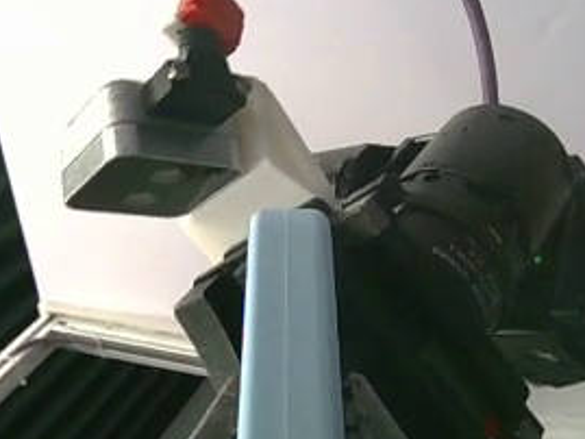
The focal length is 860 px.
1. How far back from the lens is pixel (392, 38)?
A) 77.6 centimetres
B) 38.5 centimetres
A
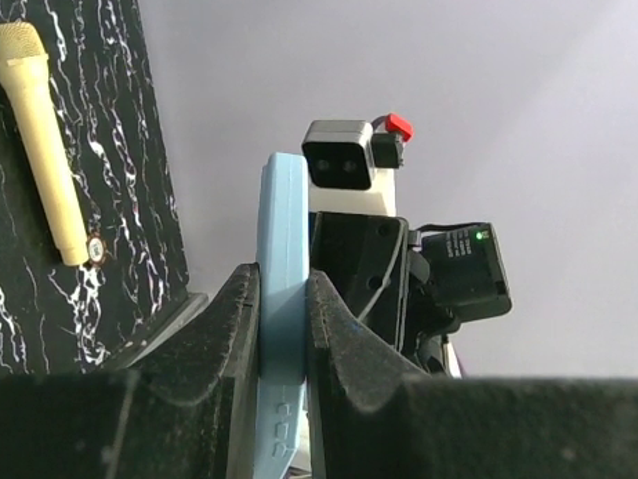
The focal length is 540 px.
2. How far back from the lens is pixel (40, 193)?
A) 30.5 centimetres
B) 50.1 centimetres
B
